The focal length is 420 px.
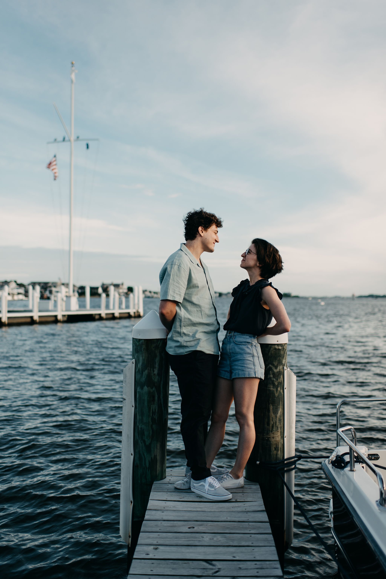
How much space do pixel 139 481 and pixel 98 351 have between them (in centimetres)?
1543

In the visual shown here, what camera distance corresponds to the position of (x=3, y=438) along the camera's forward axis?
23.9 feet

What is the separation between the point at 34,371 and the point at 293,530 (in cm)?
1069

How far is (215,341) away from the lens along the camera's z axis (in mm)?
3164

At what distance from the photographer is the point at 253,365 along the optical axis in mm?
3084

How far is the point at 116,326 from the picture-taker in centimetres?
3056

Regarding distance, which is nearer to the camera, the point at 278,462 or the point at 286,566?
the point at 278,462

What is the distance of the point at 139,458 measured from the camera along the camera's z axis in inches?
130

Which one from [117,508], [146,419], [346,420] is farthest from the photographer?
[346,420]

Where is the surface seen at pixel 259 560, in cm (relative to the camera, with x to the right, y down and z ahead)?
(38, 156, 239)

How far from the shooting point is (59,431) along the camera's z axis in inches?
307

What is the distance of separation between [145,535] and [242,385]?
1168mm

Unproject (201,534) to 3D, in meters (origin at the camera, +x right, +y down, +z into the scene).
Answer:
(0.05, 1.56, 2.64)

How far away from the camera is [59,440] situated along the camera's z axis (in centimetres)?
734

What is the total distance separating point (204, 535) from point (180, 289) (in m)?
1.60

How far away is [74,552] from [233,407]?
6.34 m

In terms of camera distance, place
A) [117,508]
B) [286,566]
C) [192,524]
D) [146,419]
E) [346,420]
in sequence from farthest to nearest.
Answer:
1. [346,420]
2. [117,508]
3. [286,566]
4. [146,419]
5. [192,524]

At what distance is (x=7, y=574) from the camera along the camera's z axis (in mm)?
3910

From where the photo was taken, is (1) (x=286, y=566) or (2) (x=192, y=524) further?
(1) (x=286, y=566)

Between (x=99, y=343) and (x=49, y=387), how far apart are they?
9588mm

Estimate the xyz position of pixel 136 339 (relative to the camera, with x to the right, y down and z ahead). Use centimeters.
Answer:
(-44, 39, 326)

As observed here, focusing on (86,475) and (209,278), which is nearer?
(209,278)

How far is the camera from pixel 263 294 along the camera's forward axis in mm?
3084
